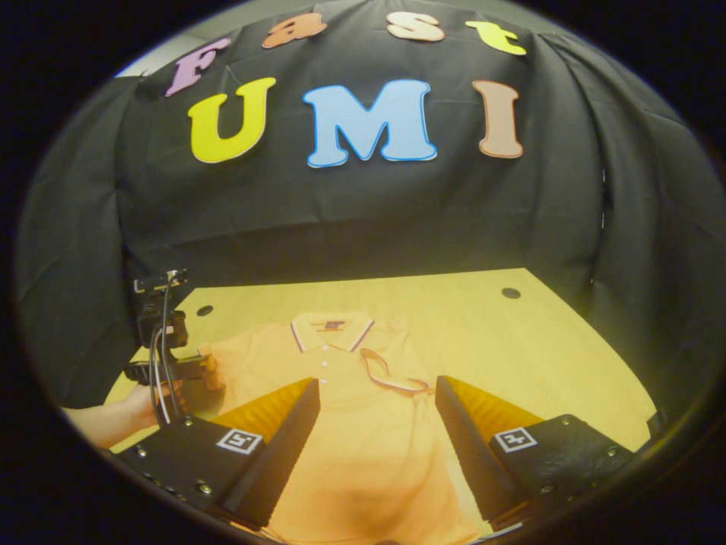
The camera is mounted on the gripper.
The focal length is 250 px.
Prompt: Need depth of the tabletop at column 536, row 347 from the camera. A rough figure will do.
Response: 14in

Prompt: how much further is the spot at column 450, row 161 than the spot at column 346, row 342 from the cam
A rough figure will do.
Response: 4in

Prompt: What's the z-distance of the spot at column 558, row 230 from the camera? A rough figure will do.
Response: 22in

